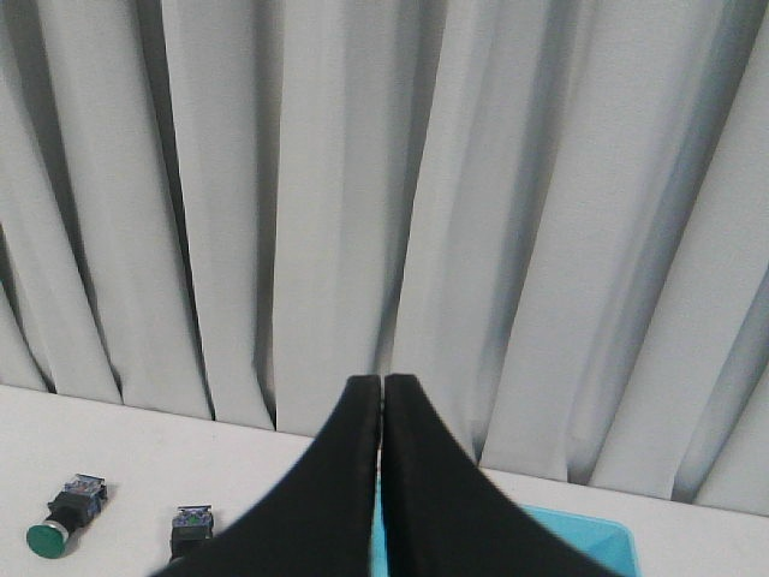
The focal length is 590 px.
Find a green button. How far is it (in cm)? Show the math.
Position in the image: (43, 540)
Endpoints: (27, 542), (64, 542)
Size in pixels = 64 − 27 = 37 px
Real size ≈ 3.5 cm
Depth = focal length × real size ÷ size in pixels = 590 × 3.5 ÷ 37 = 55.8 cm
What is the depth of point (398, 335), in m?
0.606
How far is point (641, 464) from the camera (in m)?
0.639
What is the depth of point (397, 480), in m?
0.082
